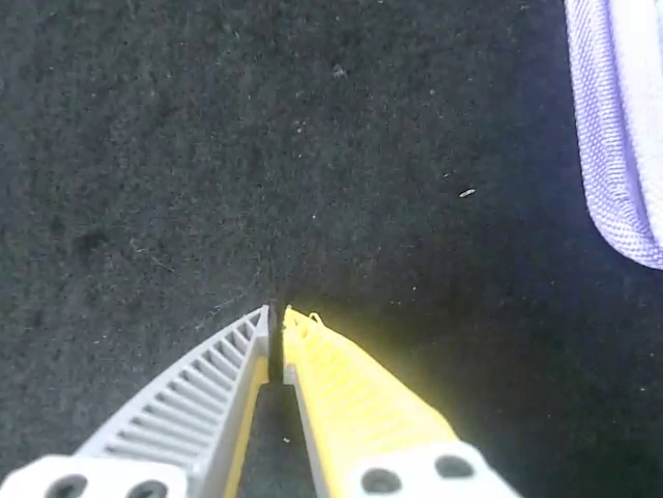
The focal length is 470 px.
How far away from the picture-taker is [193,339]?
142mm

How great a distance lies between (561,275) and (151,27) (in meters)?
0.147

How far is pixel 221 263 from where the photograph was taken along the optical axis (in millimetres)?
143

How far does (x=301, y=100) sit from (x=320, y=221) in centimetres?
3.8

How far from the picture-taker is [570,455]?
0.443 feet

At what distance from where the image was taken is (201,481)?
0.242 ft

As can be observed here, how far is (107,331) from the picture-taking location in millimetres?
143

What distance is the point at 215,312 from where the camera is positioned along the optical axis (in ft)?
0.467

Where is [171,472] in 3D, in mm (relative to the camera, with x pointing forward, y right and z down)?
(71, -22, 34)

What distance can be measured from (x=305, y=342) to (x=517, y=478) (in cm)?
7.7

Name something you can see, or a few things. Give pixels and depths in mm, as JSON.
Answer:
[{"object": "black cloth", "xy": [154, 155], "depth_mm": 146}, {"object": "pouch", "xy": [623, 125], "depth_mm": 138}]

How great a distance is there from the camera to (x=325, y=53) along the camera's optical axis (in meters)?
0.147

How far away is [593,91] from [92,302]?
163 mm

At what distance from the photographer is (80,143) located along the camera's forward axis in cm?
14.8

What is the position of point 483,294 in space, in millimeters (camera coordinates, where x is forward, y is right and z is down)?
(139, 48, 15)
